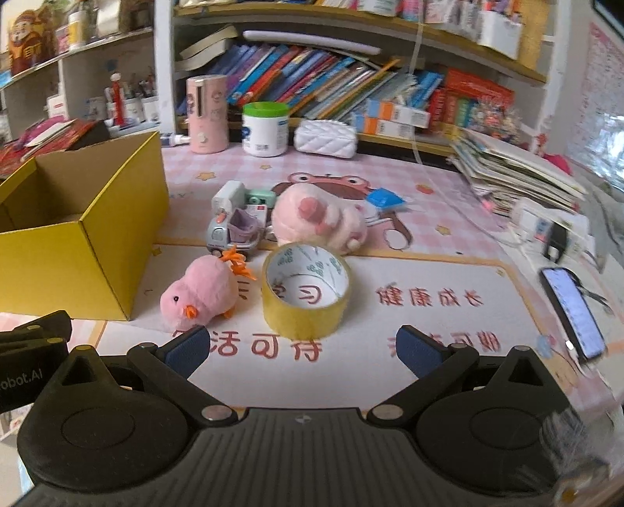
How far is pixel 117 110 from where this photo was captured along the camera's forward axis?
1.798 feet

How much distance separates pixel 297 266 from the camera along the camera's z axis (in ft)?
0.997

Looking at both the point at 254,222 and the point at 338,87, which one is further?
the point at 338,87

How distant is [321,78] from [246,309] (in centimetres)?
57.4

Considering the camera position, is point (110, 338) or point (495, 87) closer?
point (110, 338)

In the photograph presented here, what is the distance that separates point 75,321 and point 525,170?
0.733m

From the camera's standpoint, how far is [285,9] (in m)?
0.433

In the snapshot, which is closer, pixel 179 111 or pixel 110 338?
pixel 110 338

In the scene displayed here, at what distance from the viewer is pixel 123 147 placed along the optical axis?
1.082 ft

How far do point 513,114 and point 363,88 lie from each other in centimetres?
43.1

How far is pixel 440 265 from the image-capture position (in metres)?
0.345

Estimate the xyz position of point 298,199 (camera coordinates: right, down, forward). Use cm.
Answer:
(-0.2, -5.9, 28.9)

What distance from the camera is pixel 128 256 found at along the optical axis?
0.254 metres

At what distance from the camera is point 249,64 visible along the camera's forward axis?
571mm

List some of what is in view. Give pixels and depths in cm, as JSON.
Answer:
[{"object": "tape roll", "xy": [306, 290], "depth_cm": 29.7}]

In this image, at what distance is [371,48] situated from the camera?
1.721 feet

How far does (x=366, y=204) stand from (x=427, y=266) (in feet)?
0.497

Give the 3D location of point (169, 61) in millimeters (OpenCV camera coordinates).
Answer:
(-289, -435, 483)
